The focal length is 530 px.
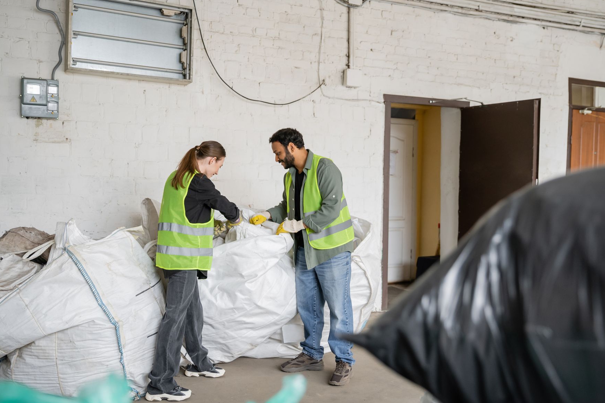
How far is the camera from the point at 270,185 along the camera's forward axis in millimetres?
4596

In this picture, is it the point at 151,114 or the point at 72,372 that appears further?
the point at 151,114

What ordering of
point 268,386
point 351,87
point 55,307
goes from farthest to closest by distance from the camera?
point 351,87
point 268,386
point 55,307

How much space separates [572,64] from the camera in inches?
227

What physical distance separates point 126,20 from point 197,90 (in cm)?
73

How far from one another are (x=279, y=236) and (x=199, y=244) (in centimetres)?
62

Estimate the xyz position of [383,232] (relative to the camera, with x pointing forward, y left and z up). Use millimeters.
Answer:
(5095, -773, -297)

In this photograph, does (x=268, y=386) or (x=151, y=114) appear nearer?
(x=268, y=386)

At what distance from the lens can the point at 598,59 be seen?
5.91 meters

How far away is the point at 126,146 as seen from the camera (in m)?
4.10

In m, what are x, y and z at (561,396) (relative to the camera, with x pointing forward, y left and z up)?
(0.69, -0.34, -0.25)

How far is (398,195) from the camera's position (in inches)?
251

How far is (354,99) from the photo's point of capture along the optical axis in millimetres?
4867

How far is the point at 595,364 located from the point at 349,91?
4.35 meters

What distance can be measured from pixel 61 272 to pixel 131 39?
205 cm

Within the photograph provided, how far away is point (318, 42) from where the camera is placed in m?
4.71

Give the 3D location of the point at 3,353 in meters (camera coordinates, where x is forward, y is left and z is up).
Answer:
(2.74, 1.53, -0.78)

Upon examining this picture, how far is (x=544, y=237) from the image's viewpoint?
0.72 meters

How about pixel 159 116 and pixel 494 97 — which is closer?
pixel 159 116

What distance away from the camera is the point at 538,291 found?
713mm

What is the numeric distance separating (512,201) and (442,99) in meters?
4.68

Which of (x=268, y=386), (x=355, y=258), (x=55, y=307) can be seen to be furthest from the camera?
(x=355, y=258)

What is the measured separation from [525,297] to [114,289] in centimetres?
260
